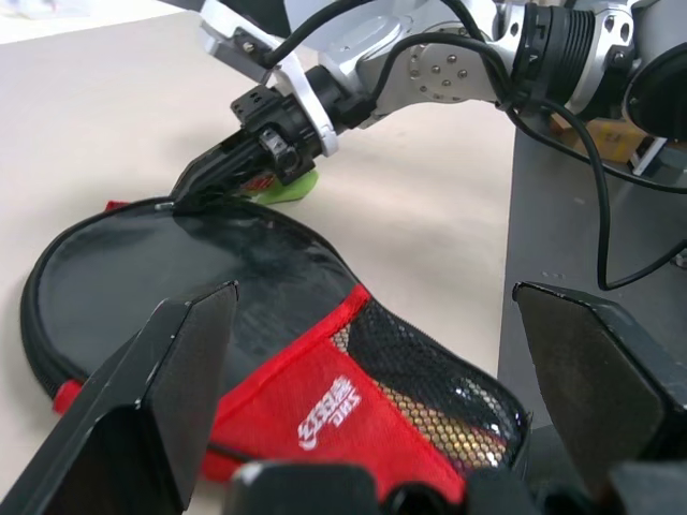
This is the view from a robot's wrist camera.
Range to the table tennis paddle @ (420, 413) (millimetres)? Tell me briefly.
The depth of the table tennis paddle @ (420, 413) is 194mm.
Tell me how far into the scene the spot at pixel (520, 40) sits, measured from the camera. (Unit: millimetres) Use a full sentence.
In camera coordinates, the spot at pixel (520, 40) has a depth of 242mm.
Tell me which of the spot at pixel (200, 338) and the spot at pixel (155, 205) sits nearer to the lens. Use a full sentence.
Of the spot at pixel (200, 338) and the spot at pixel (155, 205), the shallower in depth is the spot at pixel (200, 338).
In three-dimensional space, how far apart are the spot at pixel (74, 285) and the table tennis paddle @ (420, 413) (millimetres)? Use a full sentence.
The vector from the spot at pixel (74, 285) to the table tennis paddle @ (420, 413) has a length of 193mm.
How much extra distance from the camera does the spot at pixel (617, 118) have compared with the spot at pixel (74, 285) (millimetres)? Use a full sentence.
Depth-wise, the spot at pixel (617, 118) exceeds the spot at pixel (74, 285) by 38mm.
Camera distance of the spot at pixel (9, 379) (millimetres)? Tell me briefly.
The depth of the spot at pixel (9, 379) is 195mm.
I'd like the distance from the camera to the spot at pixel (346, 292). (Unit: millimetres) Tell me briefly.
The spot at pixel (346, 292) is at a depth of 251mm.
